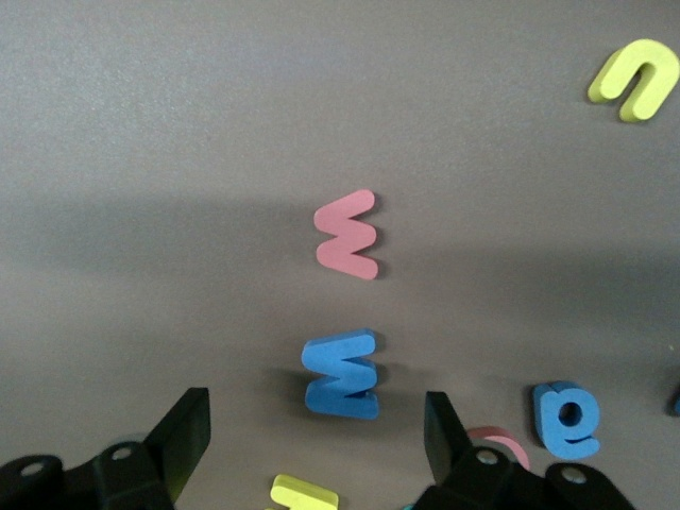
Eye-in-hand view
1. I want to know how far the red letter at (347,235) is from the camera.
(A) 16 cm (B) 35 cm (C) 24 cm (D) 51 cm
A
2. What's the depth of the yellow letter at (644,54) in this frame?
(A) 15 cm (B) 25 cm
A
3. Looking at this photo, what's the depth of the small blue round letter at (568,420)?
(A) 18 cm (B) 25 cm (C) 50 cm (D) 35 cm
A
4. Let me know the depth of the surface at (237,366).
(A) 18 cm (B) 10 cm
A
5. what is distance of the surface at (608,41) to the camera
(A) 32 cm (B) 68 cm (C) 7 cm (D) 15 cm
D
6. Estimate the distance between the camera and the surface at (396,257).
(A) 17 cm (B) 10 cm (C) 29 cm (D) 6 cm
A
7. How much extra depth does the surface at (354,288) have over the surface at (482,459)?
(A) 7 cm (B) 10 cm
A
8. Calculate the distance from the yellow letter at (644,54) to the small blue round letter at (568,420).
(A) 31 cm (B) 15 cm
B
